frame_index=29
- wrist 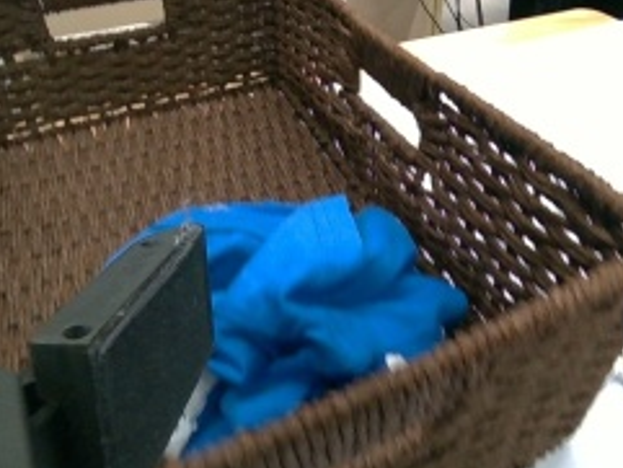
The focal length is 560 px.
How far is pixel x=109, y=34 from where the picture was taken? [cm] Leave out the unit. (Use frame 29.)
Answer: 41.9
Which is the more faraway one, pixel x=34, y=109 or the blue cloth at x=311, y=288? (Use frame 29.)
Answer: pixel x=34, y=109
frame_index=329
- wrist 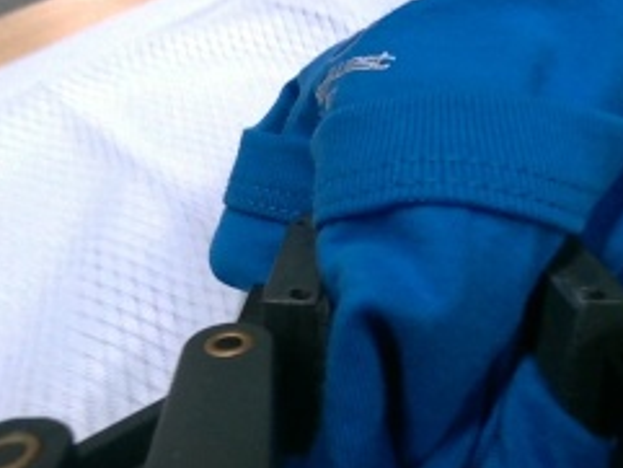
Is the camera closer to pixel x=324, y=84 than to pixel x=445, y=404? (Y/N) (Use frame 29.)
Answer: N.
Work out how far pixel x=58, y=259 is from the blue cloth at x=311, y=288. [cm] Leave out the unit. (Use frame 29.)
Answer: 19.2
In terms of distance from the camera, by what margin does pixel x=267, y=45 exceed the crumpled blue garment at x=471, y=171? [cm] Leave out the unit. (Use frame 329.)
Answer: 21.8
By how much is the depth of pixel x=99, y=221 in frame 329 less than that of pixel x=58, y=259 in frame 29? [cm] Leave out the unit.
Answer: 11.8
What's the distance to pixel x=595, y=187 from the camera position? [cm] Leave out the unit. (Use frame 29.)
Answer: 19.2
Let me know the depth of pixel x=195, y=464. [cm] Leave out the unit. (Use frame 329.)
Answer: 5.3
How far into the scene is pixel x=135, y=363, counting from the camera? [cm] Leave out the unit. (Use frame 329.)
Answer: 18.4
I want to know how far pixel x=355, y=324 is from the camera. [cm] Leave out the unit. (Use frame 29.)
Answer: 23.3
